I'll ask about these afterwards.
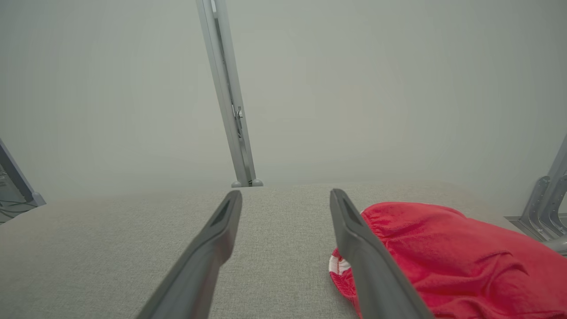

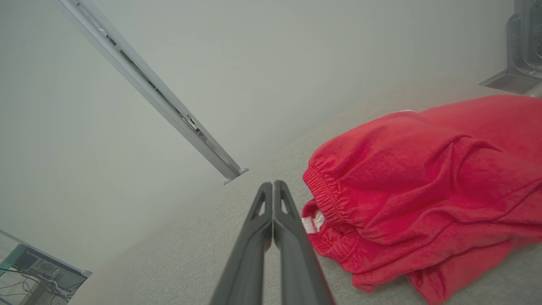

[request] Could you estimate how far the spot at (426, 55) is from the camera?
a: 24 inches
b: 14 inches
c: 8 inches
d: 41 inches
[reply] a
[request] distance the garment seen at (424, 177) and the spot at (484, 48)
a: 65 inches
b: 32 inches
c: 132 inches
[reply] b
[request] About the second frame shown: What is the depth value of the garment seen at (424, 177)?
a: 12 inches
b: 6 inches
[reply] b
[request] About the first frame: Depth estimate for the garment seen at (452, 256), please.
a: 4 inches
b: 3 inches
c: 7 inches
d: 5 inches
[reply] c
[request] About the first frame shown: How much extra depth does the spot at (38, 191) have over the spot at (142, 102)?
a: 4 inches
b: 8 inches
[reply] b
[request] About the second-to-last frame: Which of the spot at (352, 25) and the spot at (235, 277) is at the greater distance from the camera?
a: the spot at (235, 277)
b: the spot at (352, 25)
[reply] b
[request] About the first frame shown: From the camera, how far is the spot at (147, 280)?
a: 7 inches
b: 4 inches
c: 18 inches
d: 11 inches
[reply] d
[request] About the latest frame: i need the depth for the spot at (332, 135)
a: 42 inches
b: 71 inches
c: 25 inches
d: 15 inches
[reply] d
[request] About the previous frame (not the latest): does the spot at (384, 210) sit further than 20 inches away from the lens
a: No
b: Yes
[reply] a
